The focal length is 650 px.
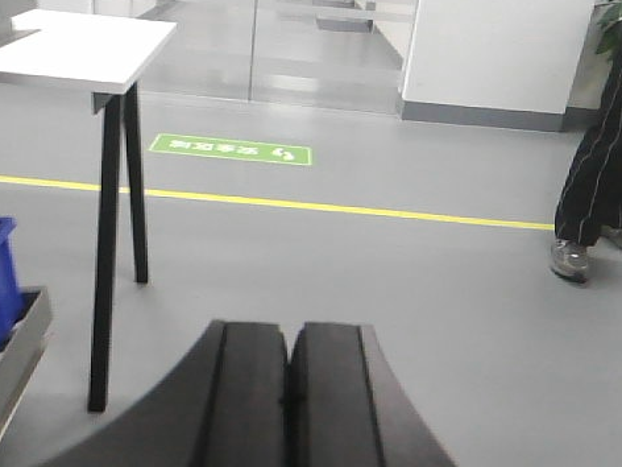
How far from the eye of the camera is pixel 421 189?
282.0cm

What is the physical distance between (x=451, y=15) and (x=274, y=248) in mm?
1886

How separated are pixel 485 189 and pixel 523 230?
38.1 centimetres

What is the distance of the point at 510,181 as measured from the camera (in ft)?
9.842

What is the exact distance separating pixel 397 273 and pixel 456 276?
192 mm

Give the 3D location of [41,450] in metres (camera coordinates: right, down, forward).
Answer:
(-0.546, 0.440, 1.309)

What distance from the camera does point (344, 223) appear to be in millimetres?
2441

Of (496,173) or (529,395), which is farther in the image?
(496,173)

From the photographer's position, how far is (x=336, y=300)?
6.422 ft

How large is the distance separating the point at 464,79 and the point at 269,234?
6.072 ft

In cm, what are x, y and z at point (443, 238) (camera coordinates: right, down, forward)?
(48.2, 1.7, 241.5)

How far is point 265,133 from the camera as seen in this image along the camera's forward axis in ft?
10.925

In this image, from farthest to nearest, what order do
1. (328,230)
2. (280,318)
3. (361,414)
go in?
(328,230) → (280,318) → (361,414)

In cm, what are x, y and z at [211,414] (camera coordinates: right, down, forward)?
(-1.3, 2.4, 8.7)

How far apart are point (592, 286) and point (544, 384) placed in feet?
2.021

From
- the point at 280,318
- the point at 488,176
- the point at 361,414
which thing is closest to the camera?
the point at 361,414

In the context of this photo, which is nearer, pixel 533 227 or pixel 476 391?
pixel 476 391

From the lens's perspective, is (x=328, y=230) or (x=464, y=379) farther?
(x=328, y=230)

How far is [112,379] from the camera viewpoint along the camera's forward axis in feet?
4.855

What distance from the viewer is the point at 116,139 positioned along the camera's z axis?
113.4 cm

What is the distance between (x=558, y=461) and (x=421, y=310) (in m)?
0.599

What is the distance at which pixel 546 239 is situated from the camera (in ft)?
8.196

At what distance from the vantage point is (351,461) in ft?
0.268
